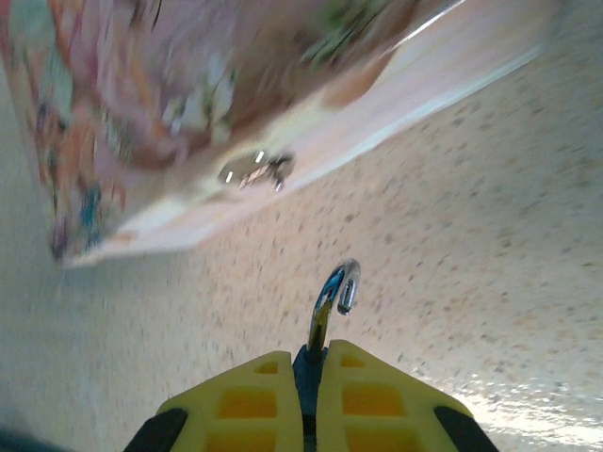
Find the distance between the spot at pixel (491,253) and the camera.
6.6 inches

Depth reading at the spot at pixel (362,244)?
7.8 inches

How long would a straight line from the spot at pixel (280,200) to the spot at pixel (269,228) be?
0.7 inches

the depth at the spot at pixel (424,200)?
7.2 inches

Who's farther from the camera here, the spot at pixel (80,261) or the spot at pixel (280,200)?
the spot at pixel (280,200)

